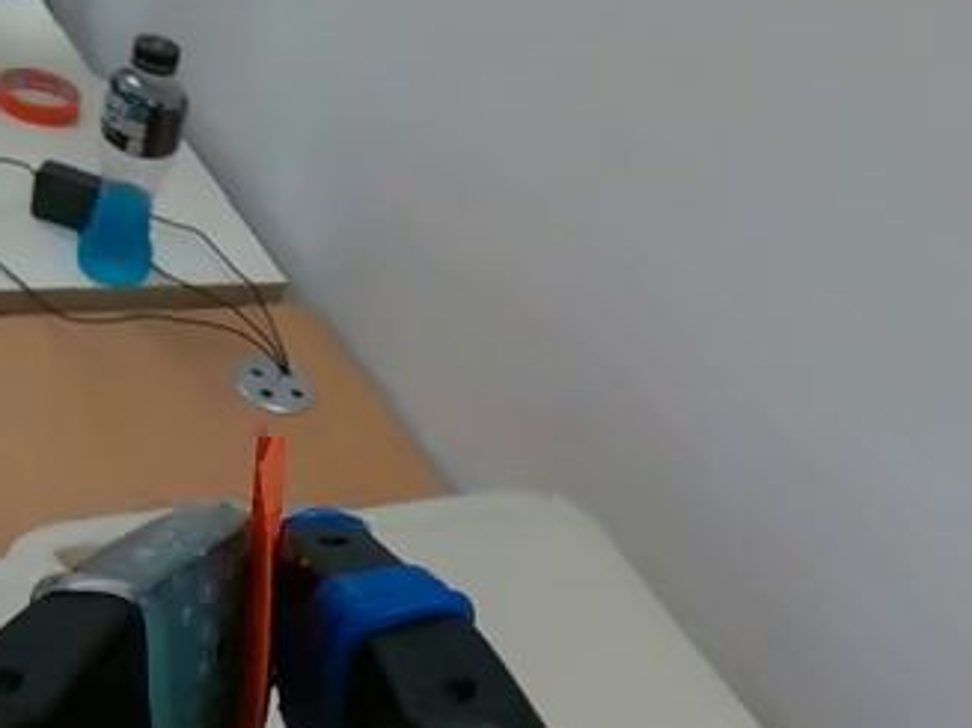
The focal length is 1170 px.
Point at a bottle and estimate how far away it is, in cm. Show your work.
Location: (141, 123)
Edges: (110, 282), (159, 38)
Apparent size = √((159 - 110)² + (282 - 38)²) = 249 px
Physical size ≈ 22.1 cm
Depth = focal length · physical size / apparent size = 1170 · 22.1 / 249 = 103.8 cm
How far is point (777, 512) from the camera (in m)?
0.739
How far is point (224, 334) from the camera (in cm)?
106.6
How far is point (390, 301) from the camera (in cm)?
103.7
